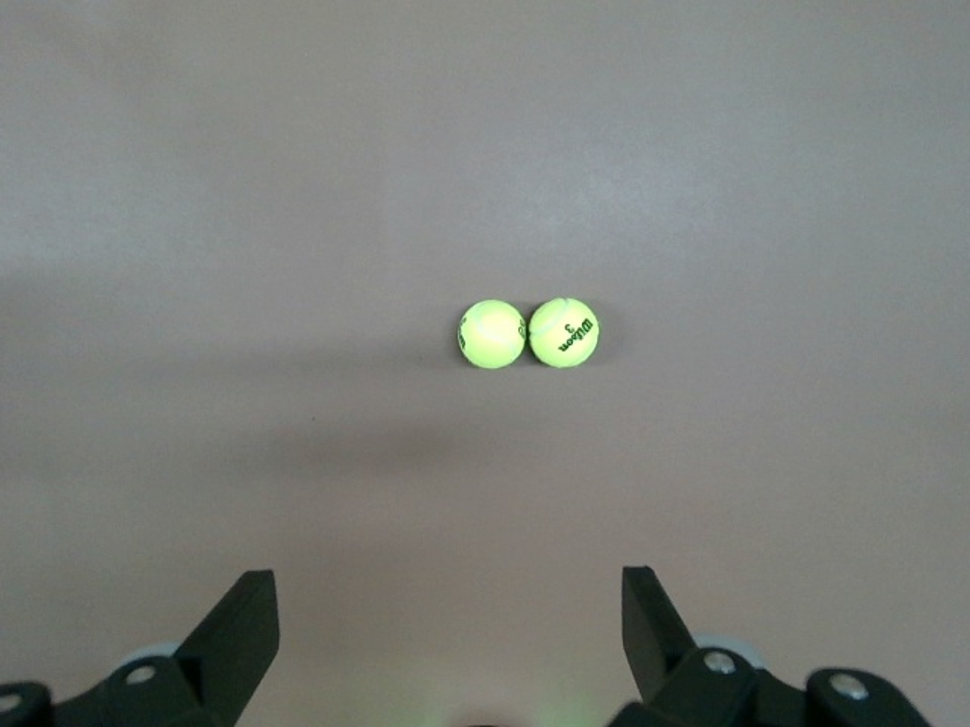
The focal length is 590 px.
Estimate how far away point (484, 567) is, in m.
0.666
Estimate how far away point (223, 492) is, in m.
0.659
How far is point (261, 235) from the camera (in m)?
0.607
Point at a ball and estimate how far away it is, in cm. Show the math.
Position in the image: (493, 335)
Edge pixels: (491, 300), (491, 368)
Span in the image = 368 − 300 = 68 px
Actual span ≈ 6.6 cm
Distance from the camera = focal length × actual span ÷ span in the image = 590 × 6.6 ÷ 68 = 57.3 cm
